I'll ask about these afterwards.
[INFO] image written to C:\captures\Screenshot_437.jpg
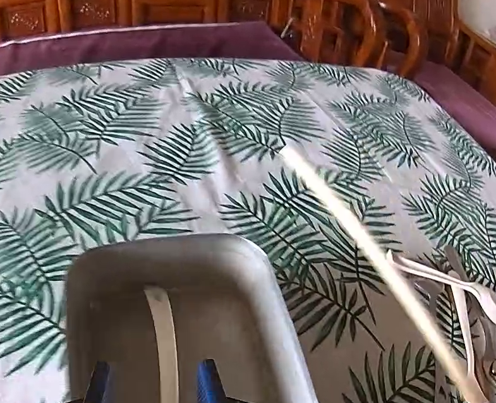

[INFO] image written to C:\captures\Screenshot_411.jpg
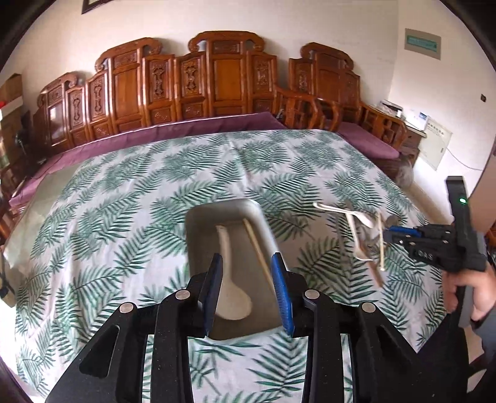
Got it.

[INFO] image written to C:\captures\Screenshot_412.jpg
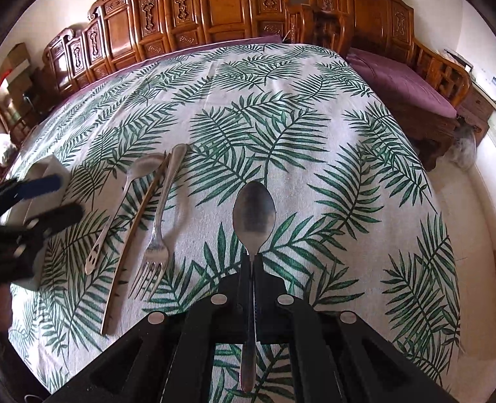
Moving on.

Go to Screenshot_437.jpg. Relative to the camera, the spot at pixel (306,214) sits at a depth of 14.2 inches.
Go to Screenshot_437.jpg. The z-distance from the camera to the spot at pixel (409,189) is 17.1 inches.
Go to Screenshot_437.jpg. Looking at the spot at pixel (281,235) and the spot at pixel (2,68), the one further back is the spot at pixel (2,68).
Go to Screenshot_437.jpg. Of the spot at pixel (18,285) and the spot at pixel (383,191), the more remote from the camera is the spot at pixel (383,191).
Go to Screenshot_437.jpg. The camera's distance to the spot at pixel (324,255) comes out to 12.8 inches.
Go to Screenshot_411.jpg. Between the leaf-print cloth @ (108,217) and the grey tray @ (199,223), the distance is 8.8 inches.
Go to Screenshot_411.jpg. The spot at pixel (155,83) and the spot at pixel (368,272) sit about 56.3 inches from each other.
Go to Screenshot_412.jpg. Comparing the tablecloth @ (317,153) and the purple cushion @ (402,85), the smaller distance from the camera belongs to the tablecloth.
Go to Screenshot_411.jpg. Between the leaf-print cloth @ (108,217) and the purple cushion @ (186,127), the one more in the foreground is the leaf-print cloth.
